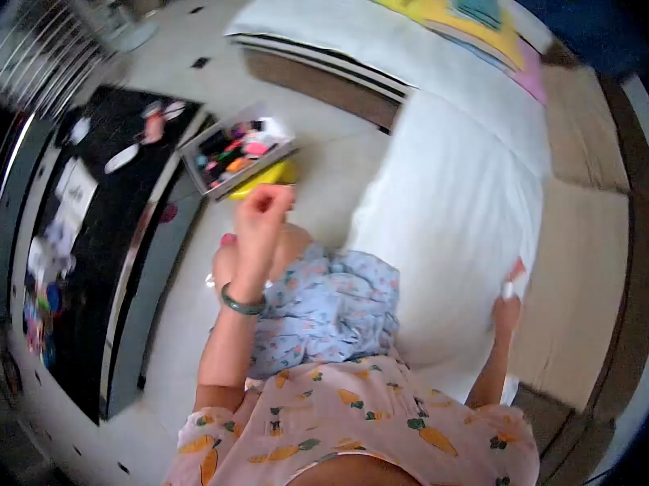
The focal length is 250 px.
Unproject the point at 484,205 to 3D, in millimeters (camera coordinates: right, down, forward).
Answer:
(443, -98, 581)

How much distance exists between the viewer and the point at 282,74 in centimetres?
86.9

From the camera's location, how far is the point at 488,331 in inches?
20.04

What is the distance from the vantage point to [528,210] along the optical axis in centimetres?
62.1

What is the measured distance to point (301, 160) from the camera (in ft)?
3.326

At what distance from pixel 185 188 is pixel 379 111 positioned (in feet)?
2.661

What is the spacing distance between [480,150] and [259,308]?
2.325 feet

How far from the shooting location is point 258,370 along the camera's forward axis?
44.2 cm

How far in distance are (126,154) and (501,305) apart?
115.5cm

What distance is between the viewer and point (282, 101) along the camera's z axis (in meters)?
0.949

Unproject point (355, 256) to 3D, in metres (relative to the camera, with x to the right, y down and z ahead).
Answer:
(0.070, 0.030, 0.559)

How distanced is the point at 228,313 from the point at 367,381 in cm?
23.4

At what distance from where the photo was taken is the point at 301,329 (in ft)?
1.541

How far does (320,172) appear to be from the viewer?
1.020m

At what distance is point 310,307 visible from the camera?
46.0 cm

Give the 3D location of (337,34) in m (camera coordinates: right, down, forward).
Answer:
(0.055, -0.678, 0.606)

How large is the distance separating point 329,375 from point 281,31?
103.1cm
